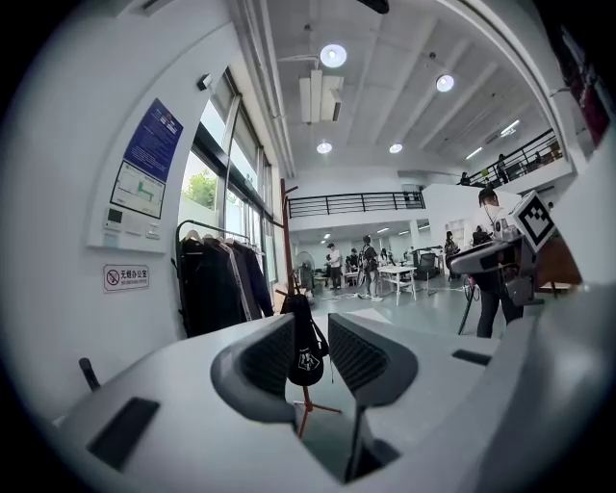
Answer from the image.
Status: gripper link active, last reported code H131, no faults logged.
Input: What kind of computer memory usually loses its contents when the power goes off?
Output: RAM, or volatile memory
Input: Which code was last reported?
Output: The last reported code was H131.
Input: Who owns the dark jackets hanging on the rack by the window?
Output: Can't tell from the photo
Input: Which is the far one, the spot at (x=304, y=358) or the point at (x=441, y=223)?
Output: The point at (x=441, y=223).
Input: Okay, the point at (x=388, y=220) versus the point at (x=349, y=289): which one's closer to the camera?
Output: The point at (x=349, y=289).
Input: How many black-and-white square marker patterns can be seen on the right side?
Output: There is one.
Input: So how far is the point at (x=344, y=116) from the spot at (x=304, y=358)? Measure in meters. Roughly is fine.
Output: 5.6 m.
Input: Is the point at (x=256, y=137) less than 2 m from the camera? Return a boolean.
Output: False
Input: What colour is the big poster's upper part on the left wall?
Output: Dark blue
